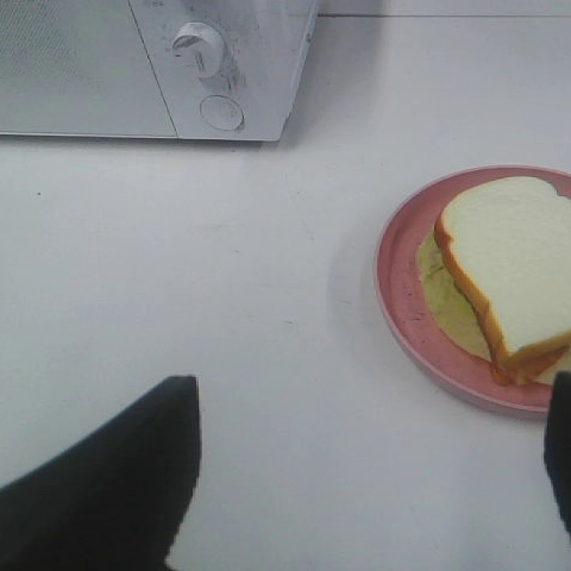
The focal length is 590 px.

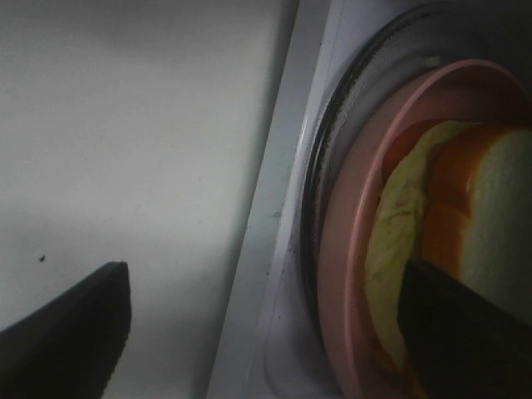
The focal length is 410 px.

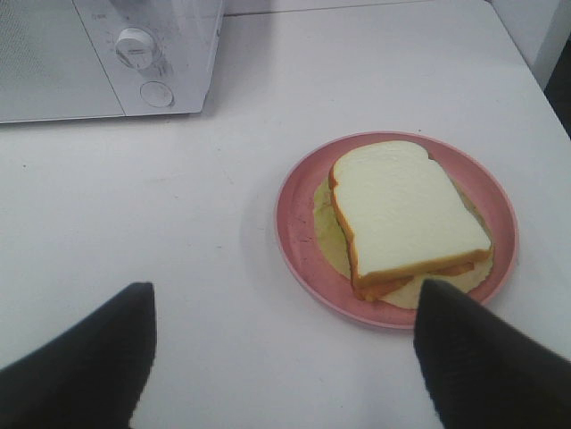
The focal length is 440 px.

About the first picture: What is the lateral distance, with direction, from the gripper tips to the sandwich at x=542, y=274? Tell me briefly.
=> Approximately 11.4 cm right.
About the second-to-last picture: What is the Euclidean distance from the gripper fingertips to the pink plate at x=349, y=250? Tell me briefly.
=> 6.4 cm in a straight line.
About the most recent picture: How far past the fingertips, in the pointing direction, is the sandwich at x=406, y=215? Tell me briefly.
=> Around 23.7 cm to go.
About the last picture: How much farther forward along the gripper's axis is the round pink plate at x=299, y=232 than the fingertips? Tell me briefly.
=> Estimated 27.8 cm.
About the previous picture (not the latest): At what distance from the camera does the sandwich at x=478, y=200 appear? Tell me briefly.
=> Looks like 19.6 cm.
